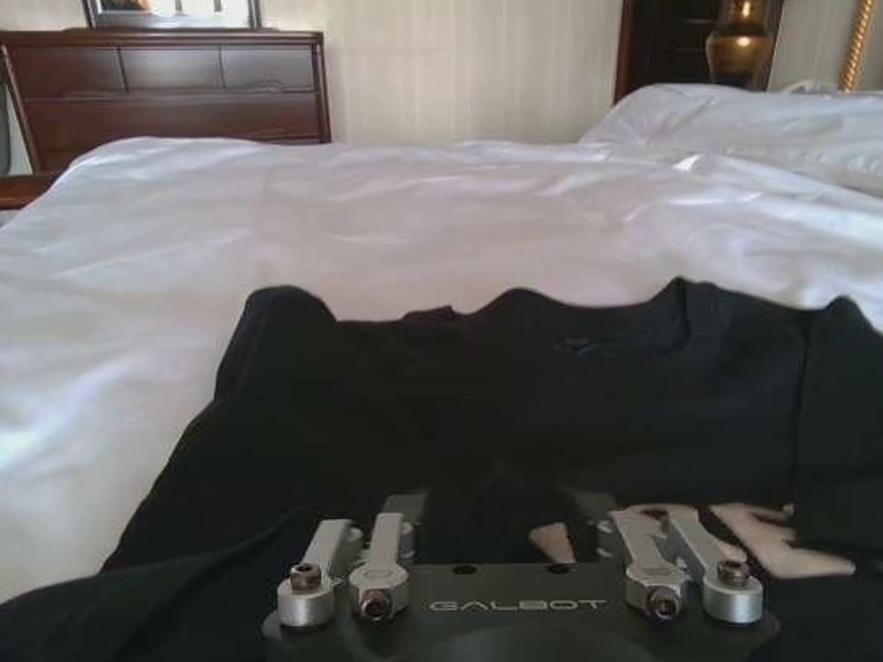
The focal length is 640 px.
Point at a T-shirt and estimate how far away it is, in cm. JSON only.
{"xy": [591, 404], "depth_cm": 32.7}
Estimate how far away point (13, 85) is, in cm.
232.6
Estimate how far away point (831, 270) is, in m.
0.529
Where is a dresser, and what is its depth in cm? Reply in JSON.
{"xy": [171, 86], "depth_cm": 246.7}
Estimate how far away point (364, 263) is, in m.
0.538
